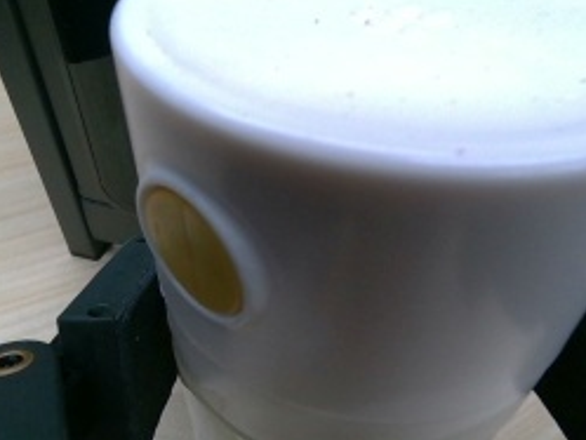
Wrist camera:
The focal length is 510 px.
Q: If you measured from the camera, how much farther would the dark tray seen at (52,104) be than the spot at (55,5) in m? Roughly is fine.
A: 0.02
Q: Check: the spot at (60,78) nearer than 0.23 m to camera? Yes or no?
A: Yes.
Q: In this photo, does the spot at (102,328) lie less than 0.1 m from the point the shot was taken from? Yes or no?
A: Yes.
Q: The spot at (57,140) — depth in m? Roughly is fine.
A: 0.16
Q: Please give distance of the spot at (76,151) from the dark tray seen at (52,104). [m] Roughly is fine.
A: 0.02
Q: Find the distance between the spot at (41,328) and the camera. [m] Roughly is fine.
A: 0.17
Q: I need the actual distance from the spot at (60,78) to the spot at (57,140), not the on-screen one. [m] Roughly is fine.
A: 0.03
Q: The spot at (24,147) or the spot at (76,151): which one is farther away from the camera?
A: spot at (24,147)
